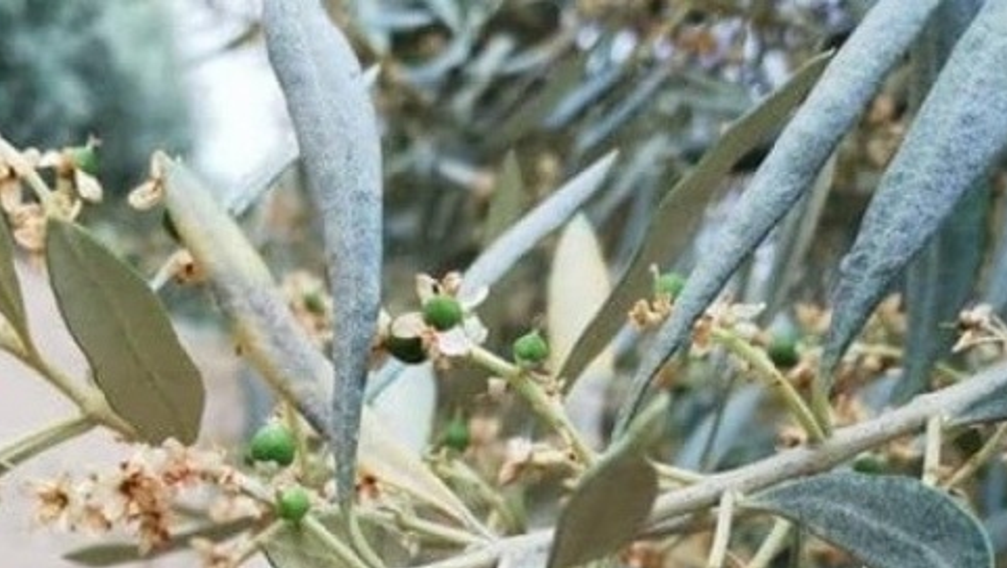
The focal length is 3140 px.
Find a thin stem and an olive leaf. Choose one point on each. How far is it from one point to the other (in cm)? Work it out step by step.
Thin stem: pixel (704, 487), depth ≈ 24.6 cm
Olive leaf: pixel (281, 332), depth ≈ 24.1 cm
Offset in the image plane ≈ 3.5 cm
Depth offset = 24.6 − 24.1 = 0.5 cm
Distance = √(offset in the image plane² + depth offset²) = √(3.5² + 0.5²) = 3.5 cm
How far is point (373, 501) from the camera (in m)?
0.25
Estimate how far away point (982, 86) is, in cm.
23.6
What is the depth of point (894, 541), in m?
0.23
